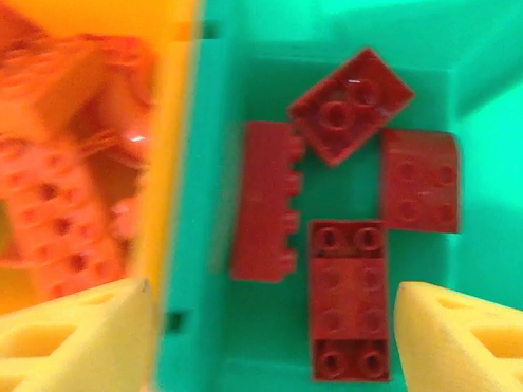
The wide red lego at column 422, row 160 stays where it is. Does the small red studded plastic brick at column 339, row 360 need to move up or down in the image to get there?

up

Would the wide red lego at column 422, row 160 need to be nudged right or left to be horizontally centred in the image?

left

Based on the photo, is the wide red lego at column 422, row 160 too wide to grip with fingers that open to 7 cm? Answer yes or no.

no

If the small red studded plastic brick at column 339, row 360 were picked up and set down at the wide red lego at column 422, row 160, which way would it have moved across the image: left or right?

right

